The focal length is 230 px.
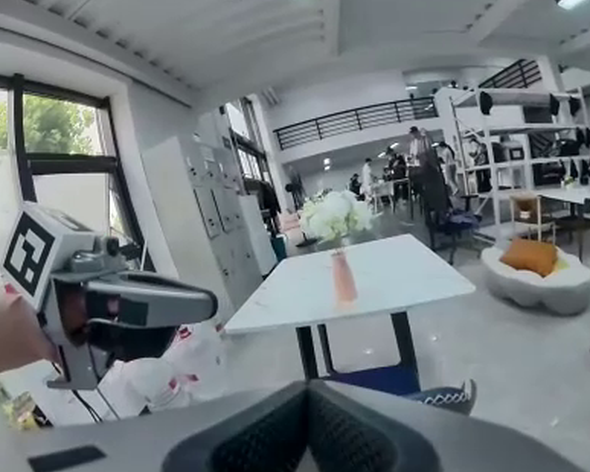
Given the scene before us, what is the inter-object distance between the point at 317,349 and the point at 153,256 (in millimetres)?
1704

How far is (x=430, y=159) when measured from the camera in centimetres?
194.3

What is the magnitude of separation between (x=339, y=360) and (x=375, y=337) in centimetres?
33.4

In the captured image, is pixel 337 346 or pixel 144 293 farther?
pixel 337 346

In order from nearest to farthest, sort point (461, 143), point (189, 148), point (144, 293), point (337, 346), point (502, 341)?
point (144, 293) → point (502, 341) → point (337, 346) → point (189, 148) → point (461, 143)

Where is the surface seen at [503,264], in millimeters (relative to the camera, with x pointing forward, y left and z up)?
(1333, -1560, -166)

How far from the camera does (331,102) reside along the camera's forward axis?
178.59 inches

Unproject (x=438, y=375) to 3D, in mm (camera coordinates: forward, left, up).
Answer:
(978, -785, -748)

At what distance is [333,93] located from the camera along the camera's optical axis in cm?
448.4

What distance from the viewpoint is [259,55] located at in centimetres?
246.2

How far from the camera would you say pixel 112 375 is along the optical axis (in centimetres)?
109.9

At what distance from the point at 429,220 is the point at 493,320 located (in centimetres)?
136.0

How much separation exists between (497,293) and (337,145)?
13.277 feet

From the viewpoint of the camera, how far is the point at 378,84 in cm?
426.4

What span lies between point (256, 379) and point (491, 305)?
183.6cm

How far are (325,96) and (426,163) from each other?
346.4cm

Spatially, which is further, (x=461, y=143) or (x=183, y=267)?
(x=461, y=143)

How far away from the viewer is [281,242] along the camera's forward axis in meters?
3.60

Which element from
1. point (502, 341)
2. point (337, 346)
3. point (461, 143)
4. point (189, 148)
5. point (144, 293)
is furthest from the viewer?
point (461, 143)

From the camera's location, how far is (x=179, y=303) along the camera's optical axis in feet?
0.56

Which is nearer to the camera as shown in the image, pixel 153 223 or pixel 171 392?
pixel 171 392

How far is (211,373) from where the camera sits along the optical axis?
1.26m

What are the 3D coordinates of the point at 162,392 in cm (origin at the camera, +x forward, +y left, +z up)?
(111.3, 83.6, -93.0)
